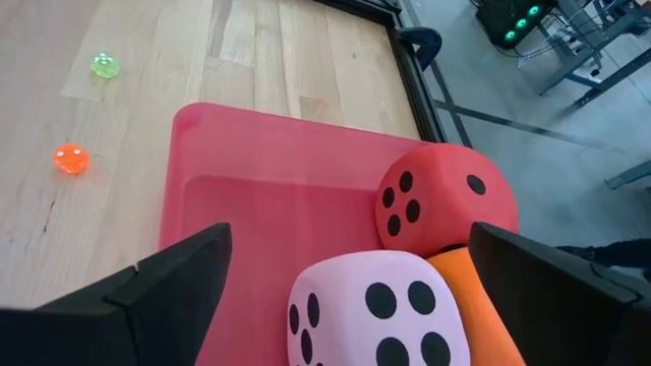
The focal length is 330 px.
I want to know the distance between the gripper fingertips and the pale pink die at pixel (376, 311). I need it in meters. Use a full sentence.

Distance from the claw tips to the pale pink die at pixel (376, 311) is estimated at 0.070 meters.

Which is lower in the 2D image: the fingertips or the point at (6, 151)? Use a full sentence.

The fingertips are lower in the 2D image.

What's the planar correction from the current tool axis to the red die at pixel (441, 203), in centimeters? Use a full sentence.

To center the red die at pixel (441, 203) on the tool axis, the gripper moves 7.2 centimeters to the right and 3.9 centimeters down.

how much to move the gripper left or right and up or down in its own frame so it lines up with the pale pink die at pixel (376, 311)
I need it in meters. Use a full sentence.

Aligning the claw with the pale pink die at pixel (376, 311) in the tool frame takes 0.016 meters to the right and 0.060 meters down.

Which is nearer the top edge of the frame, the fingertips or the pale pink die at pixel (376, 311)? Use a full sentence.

The fingertips are closer to the top edge than the pale pink die at pixel (376, 311).

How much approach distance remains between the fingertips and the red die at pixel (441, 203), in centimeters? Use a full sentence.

To be level with the red die at pixel (441, 203), the gripper must still advance 11.4 centimeters.

